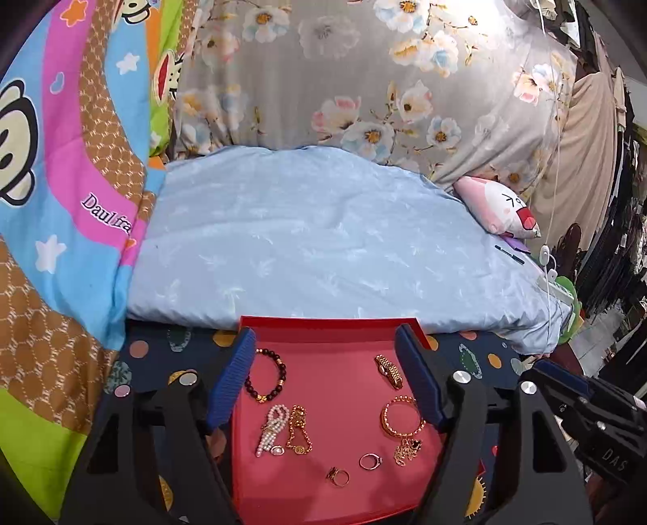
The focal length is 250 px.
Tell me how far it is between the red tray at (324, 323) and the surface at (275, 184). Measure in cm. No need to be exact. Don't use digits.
forty-nine centimetres

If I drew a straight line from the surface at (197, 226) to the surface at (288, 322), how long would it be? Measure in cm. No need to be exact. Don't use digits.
twenty-seven centimetres

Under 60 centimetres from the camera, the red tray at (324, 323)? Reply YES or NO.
YES

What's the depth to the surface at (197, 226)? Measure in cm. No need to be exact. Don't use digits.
forty-two centimetres

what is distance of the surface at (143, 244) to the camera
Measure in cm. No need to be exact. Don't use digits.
thirty-four centimetres

